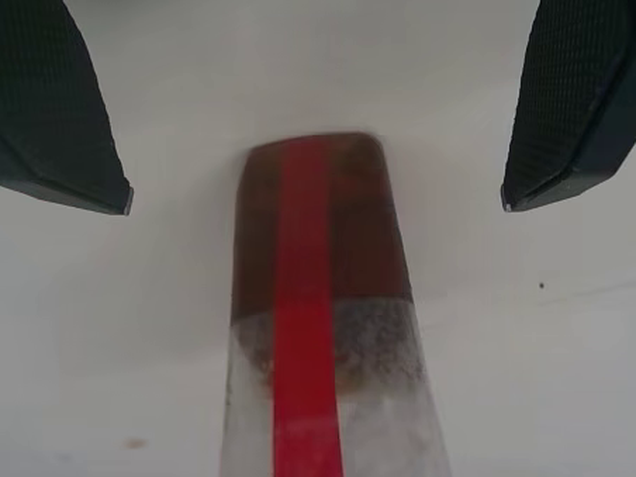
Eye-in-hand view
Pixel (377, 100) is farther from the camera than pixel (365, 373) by 27 millimetres.
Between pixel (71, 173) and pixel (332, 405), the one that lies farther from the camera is pixel (332, 405).
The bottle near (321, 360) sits 121 millimetres from the camera.
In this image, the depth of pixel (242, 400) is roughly 122 millimetres.
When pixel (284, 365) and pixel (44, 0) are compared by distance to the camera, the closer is pixel (44, 0).
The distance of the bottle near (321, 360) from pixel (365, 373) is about 10 millimetres.
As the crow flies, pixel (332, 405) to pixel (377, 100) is 79 millimetres.
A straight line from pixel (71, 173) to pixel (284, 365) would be 60 millimetres long.
